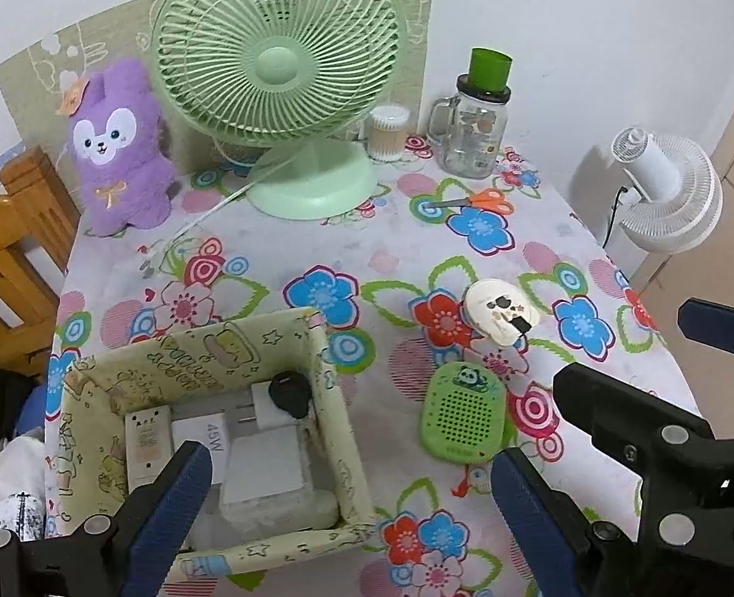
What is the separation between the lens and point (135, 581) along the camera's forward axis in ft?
0.171

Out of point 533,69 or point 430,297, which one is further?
point 533,69

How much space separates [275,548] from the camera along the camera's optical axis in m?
0.164

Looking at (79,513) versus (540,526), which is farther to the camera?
(79,513)

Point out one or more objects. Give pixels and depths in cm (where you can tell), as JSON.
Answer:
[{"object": "purple plush bunny", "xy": [118, 149], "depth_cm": 35.8}, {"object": "cotton swab jar", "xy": [386, 132], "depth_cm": 49.6}, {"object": "narrow cream carton", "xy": [147, 445], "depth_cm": 25.3}, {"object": "storage box", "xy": [219, 548]}, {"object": "green desk fan", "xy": [282, 86], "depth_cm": 27.4}, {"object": "white flat case", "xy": [265, 470], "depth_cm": 21.5}]

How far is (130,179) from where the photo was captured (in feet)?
1.257

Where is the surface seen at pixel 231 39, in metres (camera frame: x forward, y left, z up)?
(0.229, 0.097, 0.199)

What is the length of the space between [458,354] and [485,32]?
19.63 inches

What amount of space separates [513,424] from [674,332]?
1.314 m

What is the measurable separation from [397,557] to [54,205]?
593 millimetres

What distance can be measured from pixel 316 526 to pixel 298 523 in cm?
2.0

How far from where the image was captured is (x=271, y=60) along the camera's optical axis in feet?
0.820

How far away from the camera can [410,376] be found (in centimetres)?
33.4

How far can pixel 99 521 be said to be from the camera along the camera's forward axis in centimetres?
6.2

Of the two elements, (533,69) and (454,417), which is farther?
(533,69)

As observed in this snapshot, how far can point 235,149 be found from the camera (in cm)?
51.9

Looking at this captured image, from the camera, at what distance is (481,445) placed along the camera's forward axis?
0.291m

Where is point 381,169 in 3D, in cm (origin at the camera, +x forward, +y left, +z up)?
(52.1, -2.2, 18.2)
